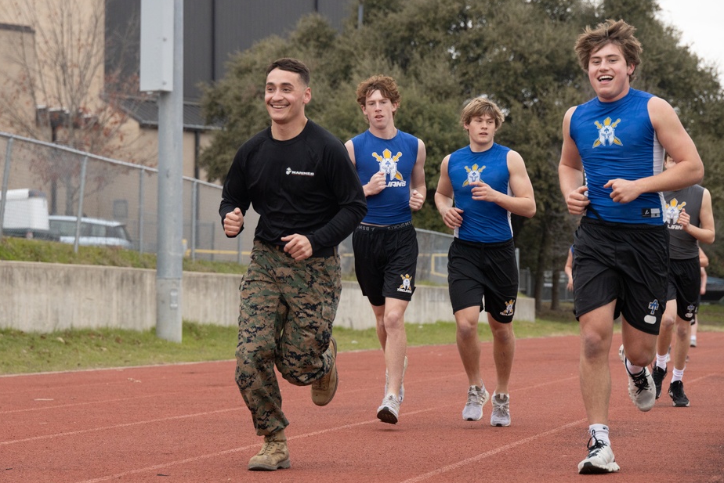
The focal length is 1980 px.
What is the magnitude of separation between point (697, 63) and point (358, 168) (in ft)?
198

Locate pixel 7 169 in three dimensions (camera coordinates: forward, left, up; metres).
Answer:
(28.04, 5.01, 1.02)

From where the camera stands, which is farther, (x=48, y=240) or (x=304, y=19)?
(x=304, y=19)

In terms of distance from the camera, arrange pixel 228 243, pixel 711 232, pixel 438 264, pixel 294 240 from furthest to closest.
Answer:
1. pixel 438 264
2. pixel 228 243
3. pixel 711 232
4. pixel 294 240

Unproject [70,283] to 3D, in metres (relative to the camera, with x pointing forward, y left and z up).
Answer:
(28.50, 4.19, -0.61)

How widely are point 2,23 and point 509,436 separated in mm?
52259

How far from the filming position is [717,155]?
7160 cm

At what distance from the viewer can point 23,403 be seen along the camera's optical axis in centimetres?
1678

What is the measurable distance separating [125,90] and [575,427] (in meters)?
51.9

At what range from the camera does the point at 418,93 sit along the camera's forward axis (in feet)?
217

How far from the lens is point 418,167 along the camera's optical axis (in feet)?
49.2

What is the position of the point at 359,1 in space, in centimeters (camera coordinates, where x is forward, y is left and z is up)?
(7267, 10, 879)

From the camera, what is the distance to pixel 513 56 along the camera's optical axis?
71075 mm

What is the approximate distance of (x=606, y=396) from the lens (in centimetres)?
1033

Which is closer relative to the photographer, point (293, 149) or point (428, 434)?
point (293, 149)

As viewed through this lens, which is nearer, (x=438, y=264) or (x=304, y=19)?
(x=438, y=264)

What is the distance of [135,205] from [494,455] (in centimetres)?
2370

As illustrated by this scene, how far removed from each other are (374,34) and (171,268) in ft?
144

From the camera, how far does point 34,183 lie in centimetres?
2924

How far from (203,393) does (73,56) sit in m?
42.0

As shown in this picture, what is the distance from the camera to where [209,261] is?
1565 inches

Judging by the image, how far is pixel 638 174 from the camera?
10360 mm

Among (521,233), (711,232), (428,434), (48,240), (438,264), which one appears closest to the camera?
(428,434)
